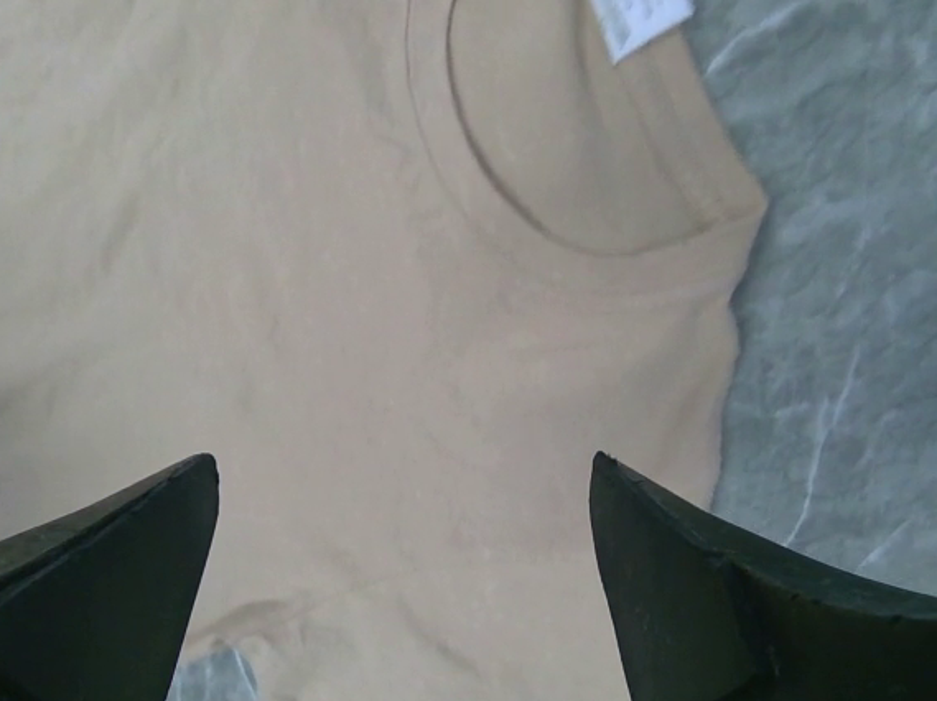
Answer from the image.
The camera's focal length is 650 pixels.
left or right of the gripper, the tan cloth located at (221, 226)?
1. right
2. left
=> 2
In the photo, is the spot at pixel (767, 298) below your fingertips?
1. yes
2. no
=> 2
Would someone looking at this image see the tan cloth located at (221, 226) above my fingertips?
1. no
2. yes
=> 2
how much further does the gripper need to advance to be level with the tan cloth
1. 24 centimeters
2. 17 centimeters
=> 2
